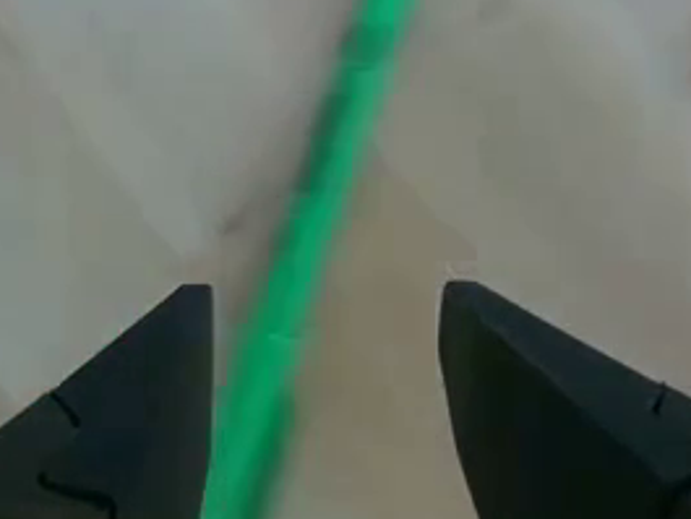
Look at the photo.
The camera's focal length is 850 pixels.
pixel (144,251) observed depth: 17.0 cm.
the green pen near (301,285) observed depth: 15.9 cm.
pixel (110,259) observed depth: 17.0 cm.
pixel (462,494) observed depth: 16.4 cm.
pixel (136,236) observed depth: 17.0 cm.
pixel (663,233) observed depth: 15.9 cm.
